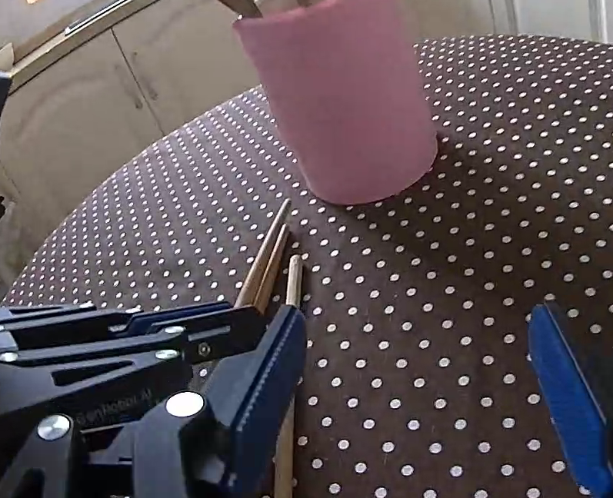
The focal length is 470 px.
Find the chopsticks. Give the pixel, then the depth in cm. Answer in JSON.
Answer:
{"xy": [268, 263], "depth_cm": 23.6}

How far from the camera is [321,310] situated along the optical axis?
205 mm

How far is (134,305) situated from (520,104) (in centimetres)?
25.6

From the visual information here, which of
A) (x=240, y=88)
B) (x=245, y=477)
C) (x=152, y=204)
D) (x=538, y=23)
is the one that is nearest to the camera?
(x=245, y=477)

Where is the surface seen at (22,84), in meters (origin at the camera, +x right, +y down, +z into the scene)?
(-0.686, -0.344, 0.918)

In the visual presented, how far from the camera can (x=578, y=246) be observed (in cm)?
17.1

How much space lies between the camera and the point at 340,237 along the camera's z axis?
23.3cm

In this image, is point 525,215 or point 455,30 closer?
point 525,215

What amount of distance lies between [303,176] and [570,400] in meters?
0.224

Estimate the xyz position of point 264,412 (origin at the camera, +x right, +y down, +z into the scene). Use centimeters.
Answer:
(-1.0, 3.2, 9.1)

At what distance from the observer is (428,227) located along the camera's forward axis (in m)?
0.215

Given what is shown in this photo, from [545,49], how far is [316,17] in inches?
8.31

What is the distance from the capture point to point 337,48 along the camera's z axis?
0.614 feet

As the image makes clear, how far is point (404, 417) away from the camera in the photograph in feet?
0.507

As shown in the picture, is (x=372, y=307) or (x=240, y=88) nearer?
(x=372, y=307)

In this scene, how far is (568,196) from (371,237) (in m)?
0.095

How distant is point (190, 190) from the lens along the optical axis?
0.325 meters

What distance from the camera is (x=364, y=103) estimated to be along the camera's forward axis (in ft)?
0.680
